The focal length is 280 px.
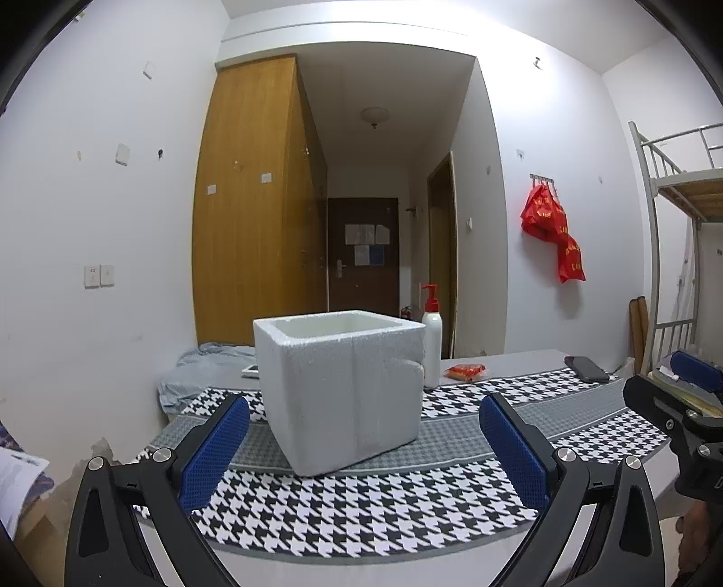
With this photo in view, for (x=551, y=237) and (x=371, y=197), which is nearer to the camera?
(x=551, y=237)

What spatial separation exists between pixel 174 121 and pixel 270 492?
174.6 cm

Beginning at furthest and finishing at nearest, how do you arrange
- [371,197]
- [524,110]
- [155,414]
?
[371,197] > [524,110] > [155,414]

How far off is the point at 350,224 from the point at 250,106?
2.681m

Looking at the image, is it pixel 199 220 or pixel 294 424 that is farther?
pixel 199 220

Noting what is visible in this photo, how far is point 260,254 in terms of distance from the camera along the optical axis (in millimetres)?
1466

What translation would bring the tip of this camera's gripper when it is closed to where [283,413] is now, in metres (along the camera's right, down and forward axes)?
(-0.082, 0.067, 0.135)

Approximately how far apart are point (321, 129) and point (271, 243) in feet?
6.625

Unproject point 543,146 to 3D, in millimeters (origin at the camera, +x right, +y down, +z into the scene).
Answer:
(1185, -1104, 1299)

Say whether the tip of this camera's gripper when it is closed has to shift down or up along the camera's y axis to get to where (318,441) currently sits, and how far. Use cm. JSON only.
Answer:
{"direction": "down", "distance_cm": 10.0}

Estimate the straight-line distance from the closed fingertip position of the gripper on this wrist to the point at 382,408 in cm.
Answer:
19.6

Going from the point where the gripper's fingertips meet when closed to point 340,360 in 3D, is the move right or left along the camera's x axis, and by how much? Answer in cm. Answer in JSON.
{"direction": "left", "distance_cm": 2.3}

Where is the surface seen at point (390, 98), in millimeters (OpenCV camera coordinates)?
(247, -1976, 1976)

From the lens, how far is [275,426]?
0.335m

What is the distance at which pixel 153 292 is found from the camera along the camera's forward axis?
1.082 metres

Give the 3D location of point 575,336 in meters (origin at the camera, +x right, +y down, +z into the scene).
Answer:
(1.439, 0.149, 1.492)

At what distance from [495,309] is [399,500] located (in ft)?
5.206

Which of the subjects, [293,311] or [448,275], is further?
[448,275]

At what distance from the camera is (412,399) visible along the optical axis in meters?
0.336

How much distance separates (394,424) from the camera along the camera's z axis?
325mm

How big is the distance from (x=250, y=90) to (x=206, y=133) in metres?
0.413

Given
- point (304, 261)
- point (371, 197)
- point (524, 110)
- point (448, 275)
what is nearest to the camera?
point (524, 110)

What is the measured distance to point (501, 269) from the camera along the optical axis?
1.502 meters

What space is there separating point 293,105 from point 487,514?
2.116m

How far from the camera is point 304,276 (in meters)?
2.201

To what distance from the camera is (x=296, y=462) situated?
26.6cm

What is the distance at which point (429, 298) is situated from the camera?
52.9 centimetres
